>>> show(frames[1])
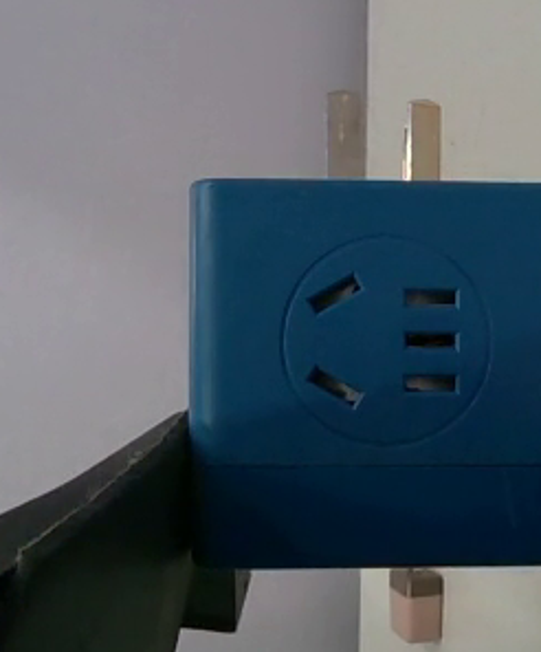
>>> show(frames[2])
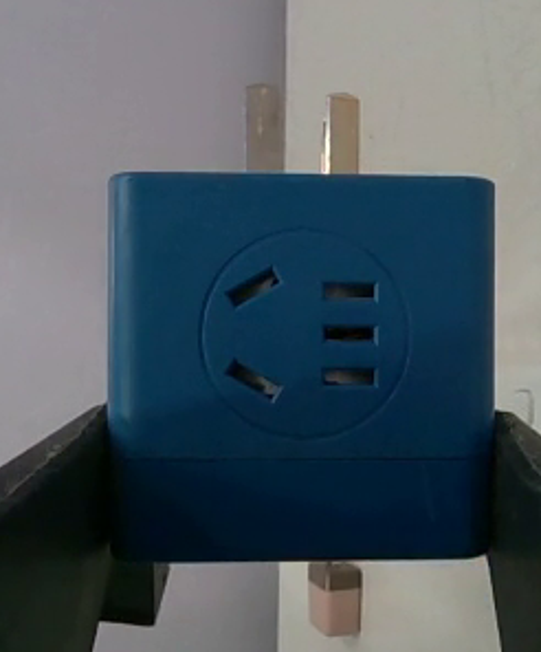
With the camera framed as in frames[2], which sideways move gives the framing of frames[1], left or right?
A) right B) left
B) left
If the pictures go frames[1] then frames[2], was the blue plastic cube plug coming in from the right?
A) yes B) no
A) yes
